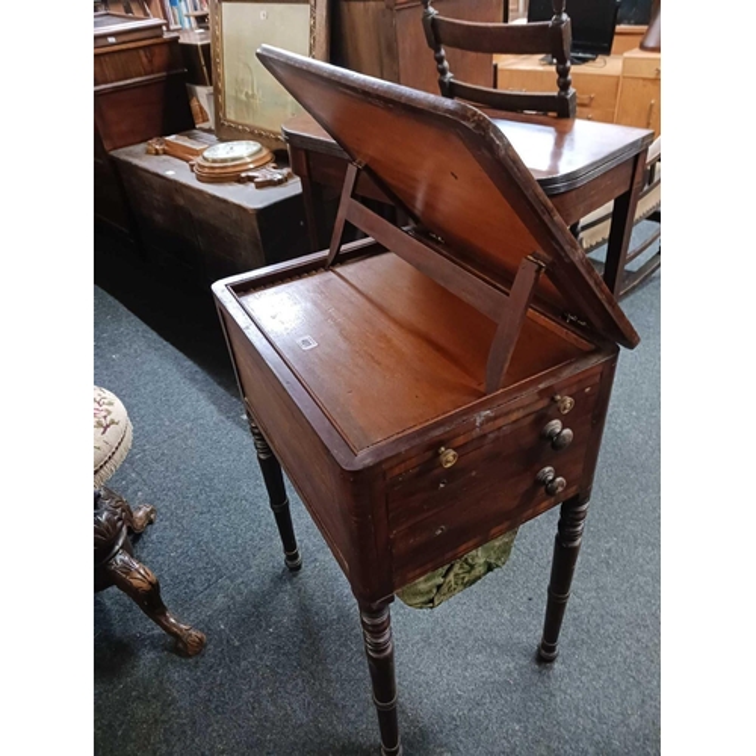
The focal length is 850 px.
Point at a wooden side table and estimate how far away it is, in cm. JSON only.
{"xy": [540, 147], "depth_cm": 164.7}
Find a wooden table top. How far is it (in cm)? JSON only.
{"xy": [532, 144], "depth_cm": 166.6}
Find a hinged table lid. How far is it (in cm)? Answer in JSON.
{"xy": [454, 185], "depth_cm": 113.6}
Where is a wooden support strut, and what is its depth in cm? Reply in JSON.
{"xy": [446, 275], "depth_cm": 123.1}
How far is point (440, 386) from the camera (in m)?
1.192
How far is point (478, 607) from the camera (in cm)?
172.2
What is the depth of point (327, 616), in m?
1.730
